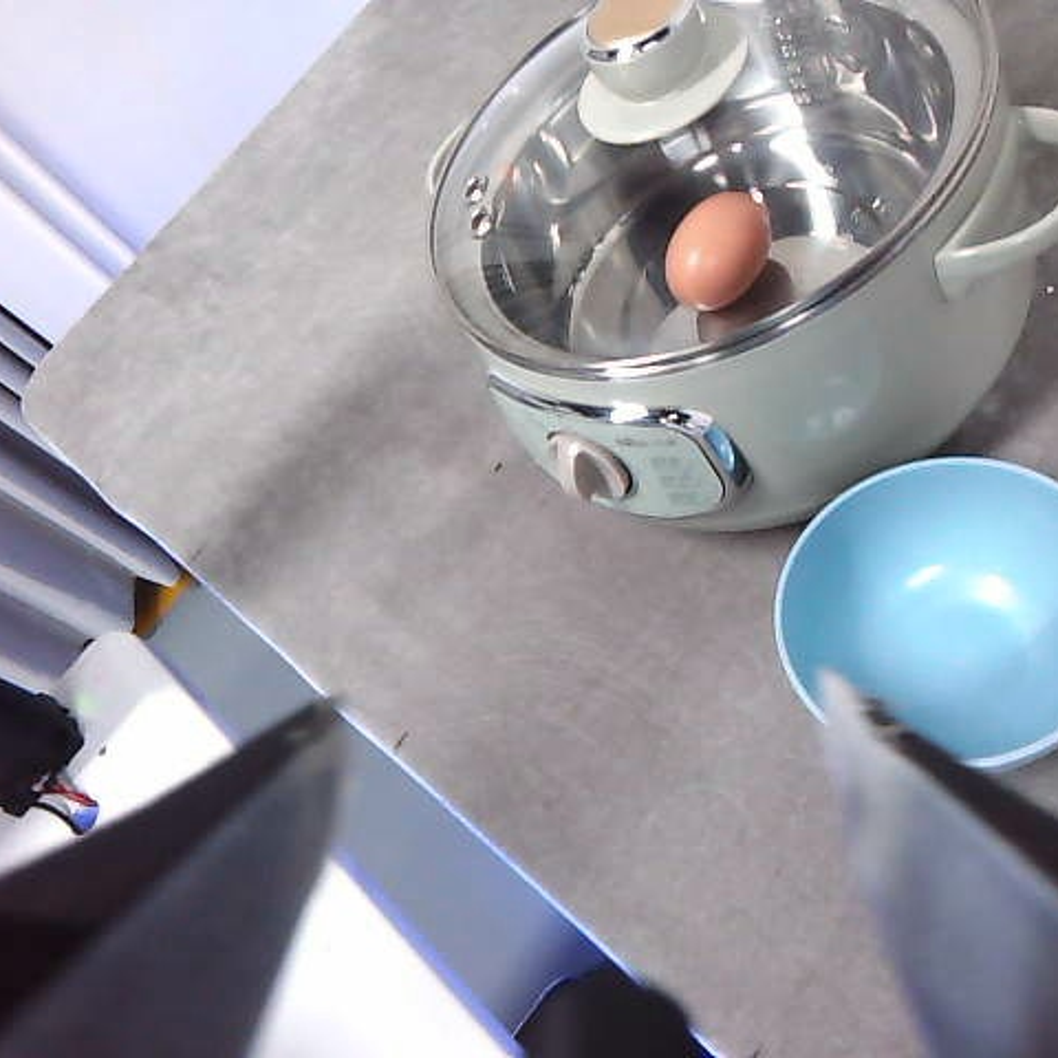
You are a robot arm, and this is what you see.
Question: How wide must the gripper open to fit around the egg at pixel (717, 252)?
A) 5 centimetres
B) 16 centimetres
C) 9 centimetres
D) 2 centimetres
Answer: A

Question: Can you measure the lid at pixel (849, 111) to the egg at pixel (717, 252)?
A) 9 centimetres
B) 15 centimetres
Answer: A

Question: Give me the depth of the lid.
A) 6 centimetres
B) 46 centimetres
C) 12 centimetres
D) 23 centimetres
Answer: B

